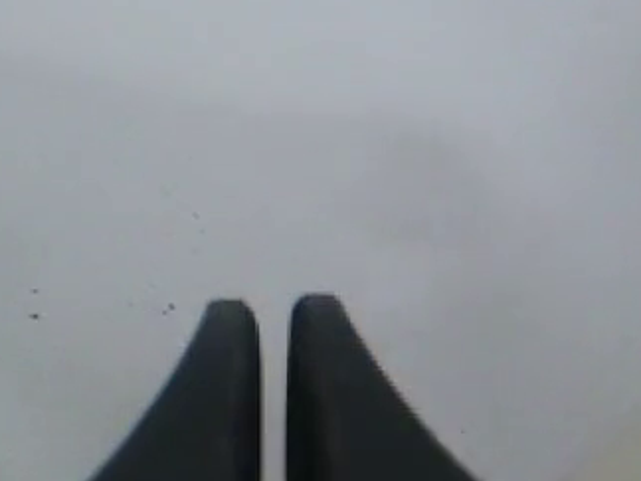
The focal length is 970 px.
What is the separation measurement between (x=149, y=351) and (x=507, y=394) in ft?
0.83

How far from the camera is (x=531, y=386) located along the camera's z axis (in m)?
0.71

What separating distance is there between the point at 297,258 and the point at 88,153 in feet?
0.48

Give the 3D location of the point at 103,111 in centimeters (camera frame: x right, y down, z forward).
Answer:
(-13.3, -7.8, 58.9)

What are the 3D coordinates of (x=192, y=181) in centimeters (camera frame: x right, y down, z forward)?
(-7.9, -3.6, 60.2)

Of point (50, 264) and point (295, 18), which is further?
point (50, 264)

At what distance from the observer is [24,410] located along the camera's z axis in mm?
691

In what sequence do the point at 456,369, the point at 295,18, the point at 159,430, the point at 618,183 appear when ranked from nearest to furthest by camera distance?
the point at 159,430 → the point at 295,18 → the point at 618,183 → the point at 456,369

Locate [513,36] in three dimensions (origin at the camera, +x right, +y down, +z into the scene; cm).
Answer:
(11.0, -11.6, 55.3)

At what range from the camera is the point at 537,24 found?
550 millimetres

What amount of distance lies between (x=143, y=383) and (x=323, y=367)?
0.59m

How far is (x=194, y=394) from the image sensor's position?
9.4 cm

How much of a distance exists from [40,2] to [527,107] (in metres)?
0.30

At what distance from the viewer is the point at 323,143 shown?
58.5 centimetres

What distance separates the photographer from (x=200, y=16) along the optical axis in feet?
1.83

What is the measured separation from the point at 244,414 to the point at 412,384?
2.088ft

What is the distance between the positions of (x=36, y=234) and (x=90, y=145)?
2.93 inches

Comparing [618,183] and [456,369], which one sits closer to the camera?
[618,183]

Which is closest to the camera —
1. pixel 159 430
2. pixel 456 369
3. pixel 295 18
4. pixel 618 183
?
pixel 159 430

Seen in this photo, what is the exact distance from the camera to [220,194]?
23.79 inches

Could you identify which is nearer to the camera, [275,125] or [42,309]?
[275,125]

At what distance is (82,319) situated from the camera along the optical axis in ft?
2.14

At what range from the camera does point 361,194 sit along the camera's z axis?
600 millimetres
